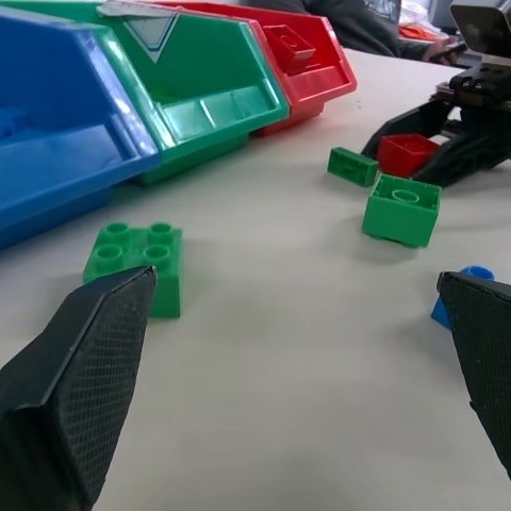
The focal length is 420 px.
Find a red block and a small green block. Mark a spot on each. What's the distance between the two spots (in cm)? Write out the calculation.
Red block: at (402, 153), depth ≈ 25.9 cm
Small green block: at (348, 165), depth ≈ 26.5 cm
Offset across the image ≈ 3.3 cm
Depth offset = 26.5 - 25.9 = 0.6 cm
Total distance = √(offset across the image² + depth offset²) = √(3.3² + 0.6²) = 3.4 cm
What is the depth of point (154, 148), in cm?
19.5
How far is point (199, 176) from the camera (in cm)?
25.4
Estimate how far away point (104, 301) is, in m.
0.073
